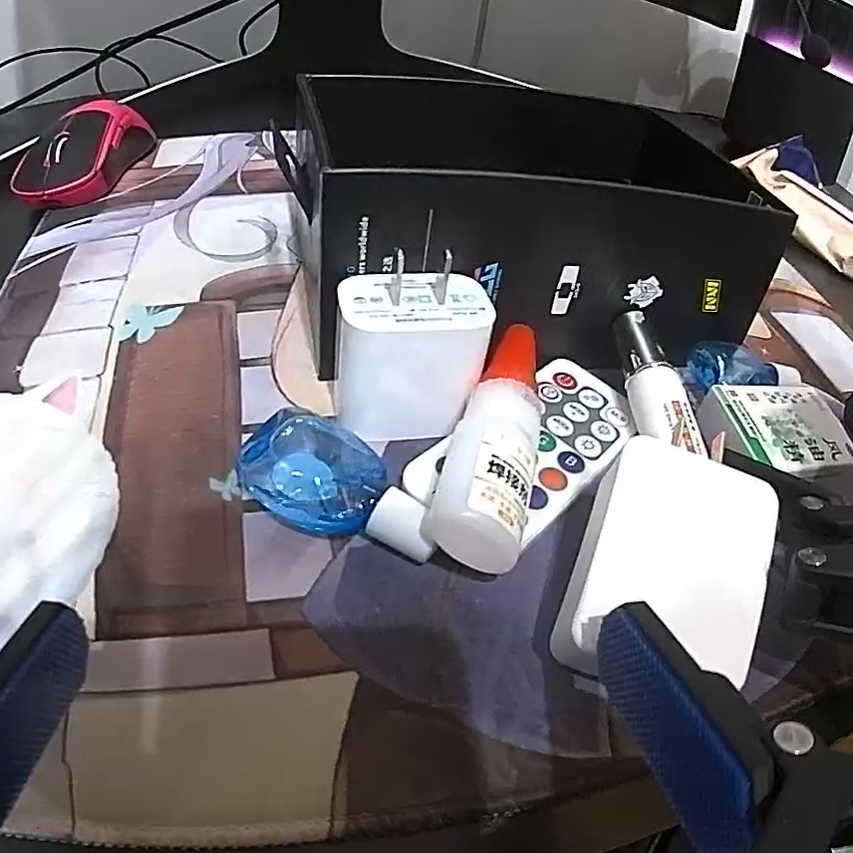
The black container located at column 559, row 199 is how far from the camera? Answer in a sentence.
Relative to the camera, the black container located at column 559, row 199 sits at a depth of 16.4 centimetres.

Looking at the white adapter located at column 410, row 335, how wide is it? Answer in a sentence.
The white adapter located at column 410, row 335 is roughly 4.1 centimetres across.

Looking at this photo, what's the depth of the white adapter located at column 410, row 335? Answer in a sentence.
The white adapter located at column 410, row 335 sits 15.6 centimetres from the camera.

